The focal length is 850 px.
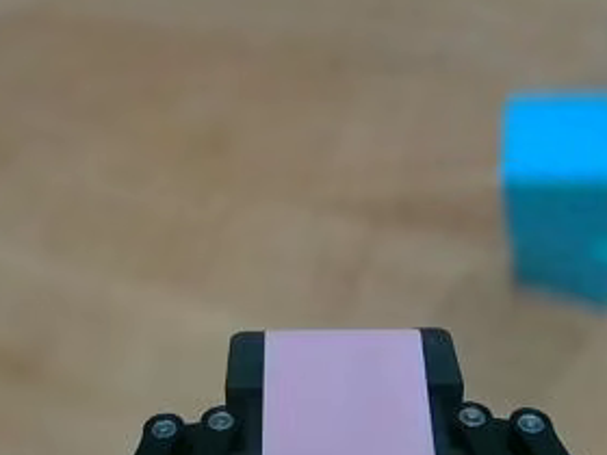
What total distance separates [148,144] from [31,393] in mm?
111

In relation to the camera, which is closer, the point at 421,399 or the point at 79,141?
the point at 421,399

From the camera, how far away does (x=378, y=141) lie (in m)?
0.322

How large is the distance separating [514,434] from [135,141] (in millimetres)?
240

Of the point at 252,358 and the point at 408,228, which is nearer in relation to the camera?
the point at 252,358

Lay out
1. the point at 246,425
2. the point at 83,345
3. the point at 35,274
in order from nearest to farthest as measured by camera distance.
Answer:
the point at 246,425 < the point at 83,345 < the point at 35,274

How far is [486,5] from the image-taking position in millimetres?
354

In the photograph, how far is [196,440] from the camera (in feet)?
0.482

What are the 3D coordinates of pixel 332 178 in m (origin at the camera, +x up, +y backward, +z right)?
(0.019, -0.316, 0.011)

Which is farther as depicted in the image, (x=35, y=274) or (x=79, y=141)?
(x=79, y=141)

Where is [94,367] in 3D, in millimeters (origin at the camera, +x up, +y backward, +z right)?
(-46, -289, -70)

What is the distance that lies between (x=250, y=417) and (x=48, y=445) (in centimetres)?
14.8

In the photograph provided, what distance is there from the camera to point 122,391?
281 mm

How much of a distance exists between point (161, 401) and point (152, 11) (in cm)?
20.6

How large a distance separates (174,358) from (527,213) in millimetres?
124

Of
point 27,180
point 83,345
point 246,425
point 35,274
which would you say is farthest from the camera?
point 27,180

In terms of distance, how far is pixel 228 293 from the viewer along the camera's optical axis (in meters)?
0.295

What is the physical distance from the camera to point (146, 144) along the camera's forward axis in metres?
0.349

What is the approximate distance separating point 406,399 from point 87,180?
8.89 inches

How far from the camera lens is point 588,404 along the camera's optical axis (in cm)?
24.6

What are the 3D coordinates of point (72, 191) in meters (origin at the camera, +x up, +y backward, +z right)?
(0.015, -0.341, -0.093)

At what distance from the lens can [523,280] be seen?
0.269m

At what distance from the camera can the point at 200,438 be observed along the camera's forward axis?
146 mm
